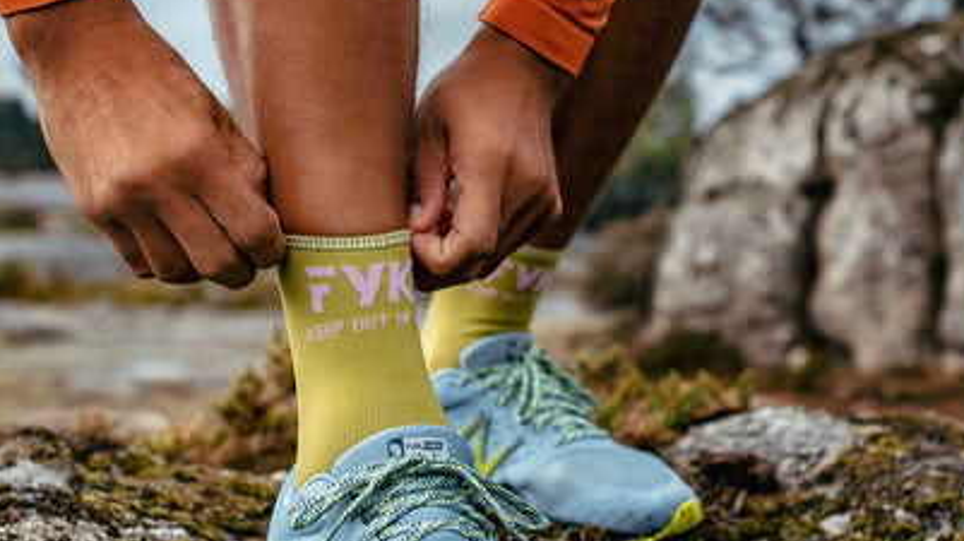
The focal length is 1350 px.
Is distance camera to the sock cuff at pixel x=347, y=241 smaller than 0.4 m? nope
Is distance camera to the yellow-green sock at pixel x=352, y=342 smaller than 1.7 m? yep
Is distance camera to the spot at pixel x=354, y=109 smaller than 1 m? yep
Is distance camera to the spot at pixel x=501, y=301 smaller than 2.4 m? yep
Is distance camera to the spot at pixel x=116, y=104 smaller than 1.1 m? yep
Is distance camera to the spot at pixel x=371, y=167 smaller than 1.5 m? yep
